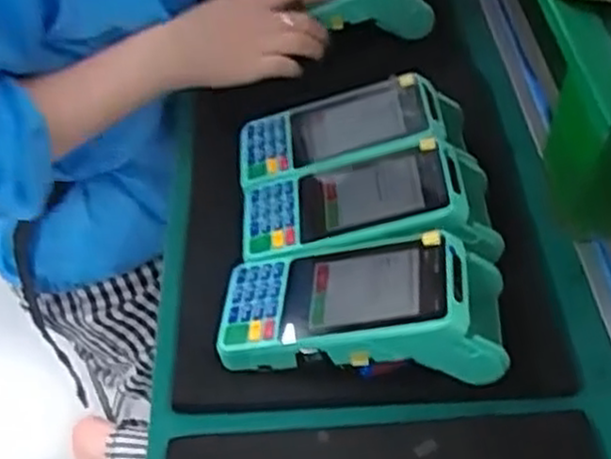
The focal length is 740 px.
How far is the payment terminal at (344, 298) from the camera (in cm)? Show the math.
Opposite edges: (225, 293), (500, 309)
Actual size ≈ 16.9 cm
Size in pixels = √((500 - 225)² + (309 - 293)²) = 275 px
Distance from the camera = focal length × actual size / size in pixels = 740 × 16.9 / 275 = 45.5 cm
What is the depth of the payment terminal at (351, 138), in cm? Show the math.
Opposite edges: (239, 152), (461, 109)
Actual size ≈ 17.1 cm
Size in pixels = √((461 - 239)² + (152 - 109)²) = 226 px
Distance from the camera = focal length × actual size / size in pixels = 740 × 17.1 / 226 = 56.0 cm
